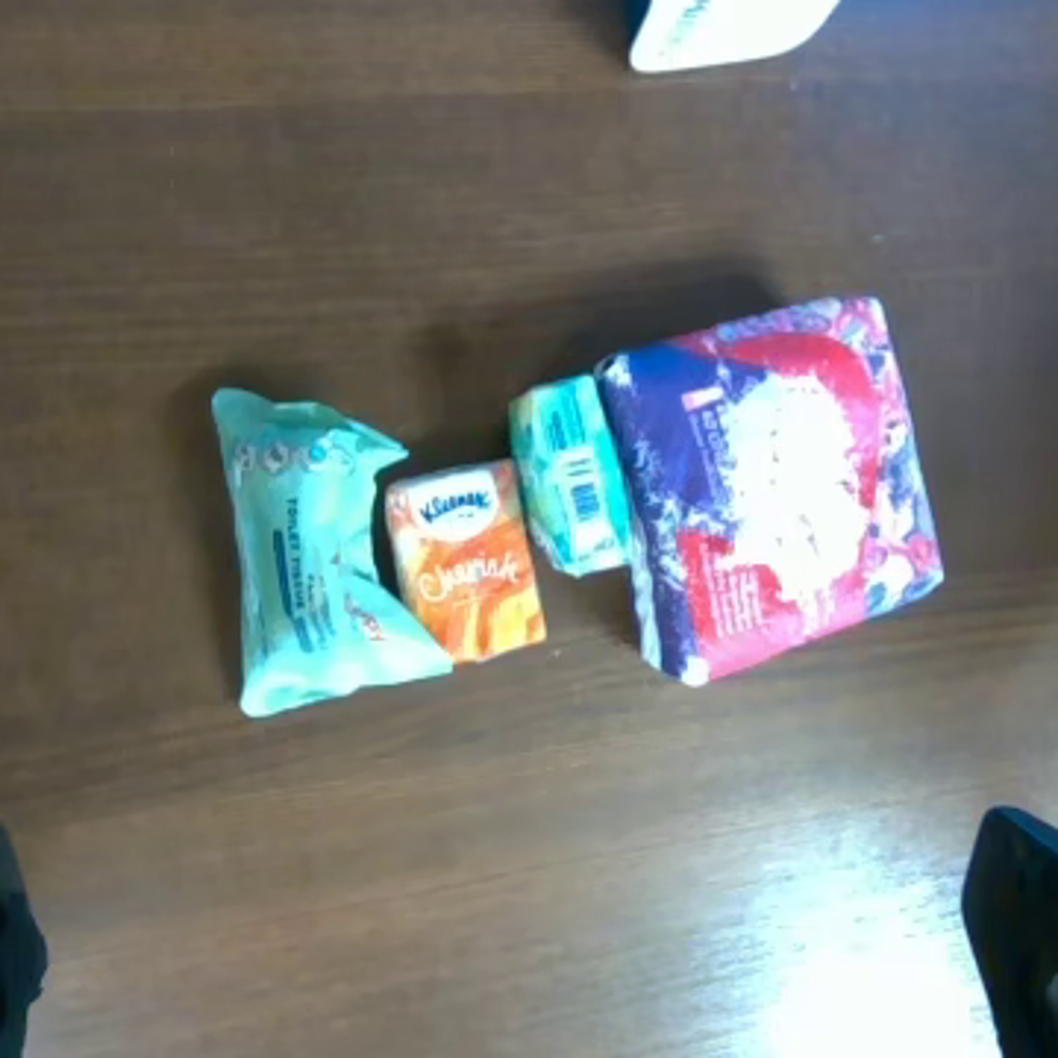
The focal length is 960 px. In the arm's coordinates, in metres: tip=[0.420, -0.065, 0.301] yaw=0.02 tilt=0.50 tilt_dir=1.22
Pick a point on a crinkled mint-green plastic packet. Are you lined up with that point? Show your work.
Crinkled mint-green plastic packet: at (333, 636)
Going straight down, the gripper lands at: (357, 623)
Gap right in the image ≈ -0.009 m
Gap up in the image ≈ -0.005 m
Image right, in the arm's axes = (cos(yaw), sin(yaw)) = (cos(0.02), sin(0.02)) = (1.000, 0.020)
Image up, in the arm's axes = (-sin(yaw), cos(yaw)) = (-0.020, 1.000)
Move = gap right × image right + gap up × image up = -0.009 × (1.000, 0.020) + (-0.005) × (-0.020, 1.000) = (-0.009, -0.005) m
Target = tip + move = (0.420, -0.065) + (-0.009, -0.005) = (0.411, -0.070) m
Length of the move = √((-0.009)² + (-0.005)²) = 0.010 m
Lined up (within 0.02 m)? 0.010 < 0.02, so yes
